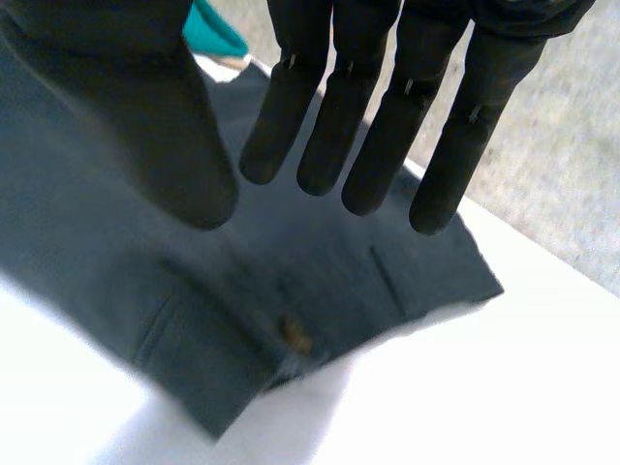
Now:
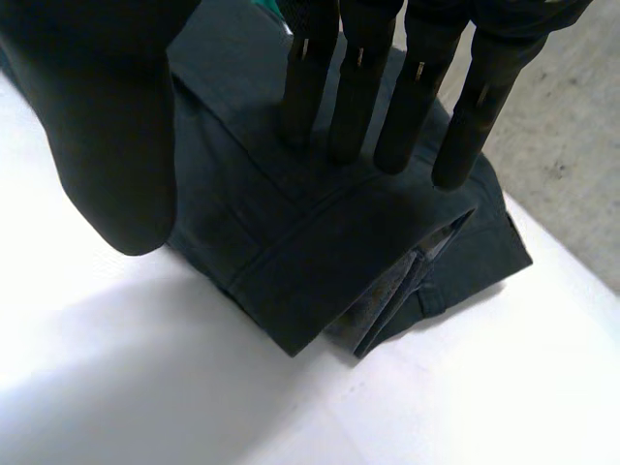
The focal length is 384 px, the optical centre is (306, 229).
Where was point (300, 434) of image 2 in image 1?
out of view
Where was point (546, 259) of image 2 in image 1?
[493, 243]
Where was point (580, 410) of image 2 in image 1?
[551, 398]
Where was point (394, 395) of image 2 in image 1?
[368, 446]
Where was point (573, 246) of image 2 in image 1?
[514, 223]
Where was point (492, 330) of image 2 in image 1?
[455, 339]
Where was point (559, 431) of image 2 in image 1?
[536, 429]
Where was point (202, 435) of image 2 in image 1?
out of view
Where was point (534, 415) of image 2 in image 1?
[510, 419]
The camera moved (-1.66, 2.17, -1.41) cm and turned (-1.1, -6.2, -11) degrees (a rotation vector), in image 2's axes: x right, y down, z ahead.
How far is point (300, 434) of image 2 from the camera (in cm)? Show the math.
Match in image 1: out of view, so can't triangulate
Depth ≈ 16.1 cm
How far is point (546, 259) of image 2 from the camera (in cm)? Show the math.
Match in image 1: (493, 243)
Lens distortion: small
Corrected for the turn = (493, 243) rotated by (1.1, 6.2, 11) degrees = (541, 278)
Parallax in y = 278 - 259 = 19 px
Pixels from centre = 278 - 229 = 49 px
Depth = (focal length · move down - pixels from centre · move ahead) / parallax = (384 · 2.17 - 49 · (-1.41)) / 19 = (833.28 - (-69.09)) / 19 = 902.37 / 19 = 47.5 cm
